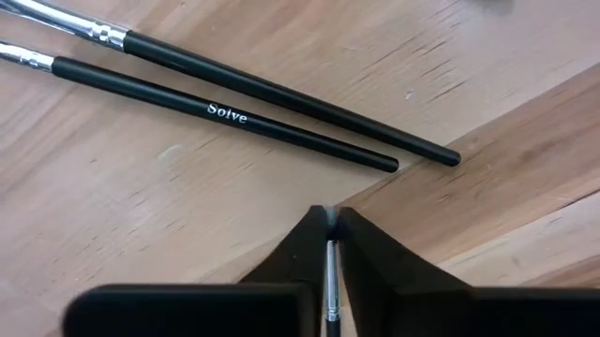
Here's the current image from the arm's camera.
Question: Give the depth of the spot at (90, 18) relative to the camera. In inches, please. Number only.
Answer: 2.9

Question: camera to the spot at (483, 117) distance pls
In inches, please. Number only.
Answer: 3.3

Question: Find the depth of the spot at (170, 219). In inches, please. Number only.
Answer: 4.0

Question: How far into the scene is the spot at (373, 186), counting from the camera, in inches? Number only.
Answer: 3.7

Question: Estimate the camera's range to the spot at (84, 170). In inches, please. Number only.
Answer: 3.7

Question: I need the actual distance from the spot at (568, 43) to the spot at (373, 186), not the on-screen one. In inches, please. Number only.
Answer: 2.4

